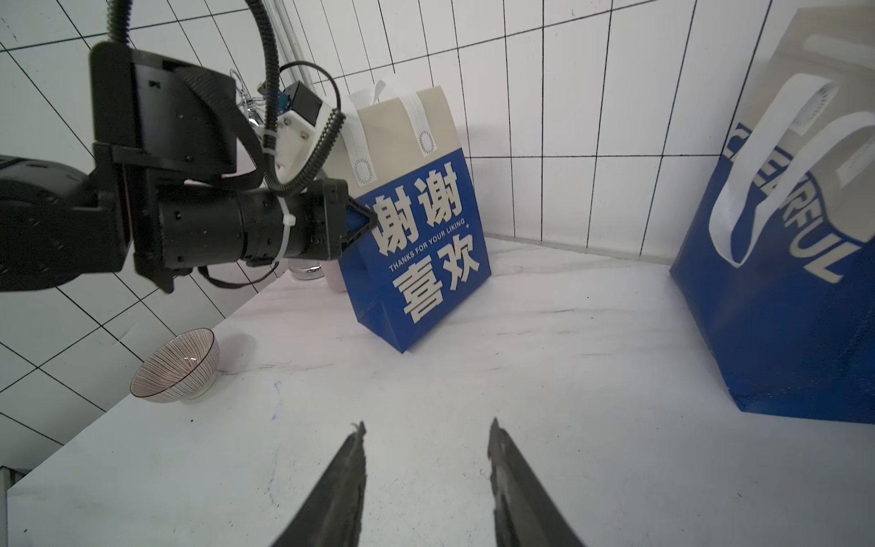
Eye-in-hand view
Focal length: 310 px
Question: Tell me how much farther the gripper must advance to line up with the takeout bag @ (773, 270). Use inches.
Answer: 5.9 in

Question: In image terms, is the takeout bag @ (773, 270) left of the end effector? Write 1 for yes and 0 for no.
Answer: 0

